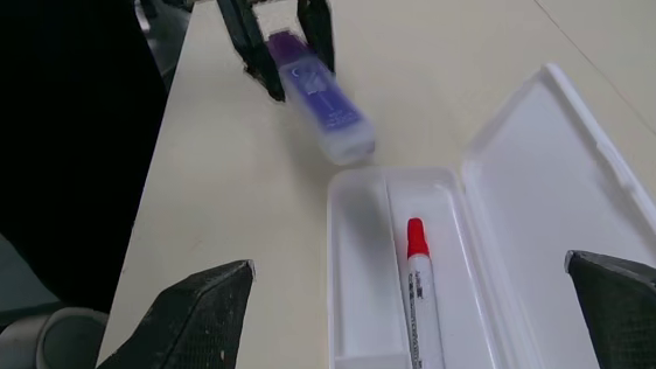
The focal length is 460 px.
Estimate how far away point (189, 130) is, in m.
0.378
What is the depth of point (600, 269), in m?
0.089
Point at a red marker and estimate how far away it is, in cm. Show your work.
Pixel: (421, 343)
Endpoints: (409, 329), (438, 326)
Apparent size = √((438 - 409)² + (329 - 326)²) = 29 px
Actual size ≈ 1.5 cm
Depth = focal length · actual size / apparent size = 460 · 1.5 / 29 = 23.8 cm
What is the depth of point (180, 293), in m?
0.075
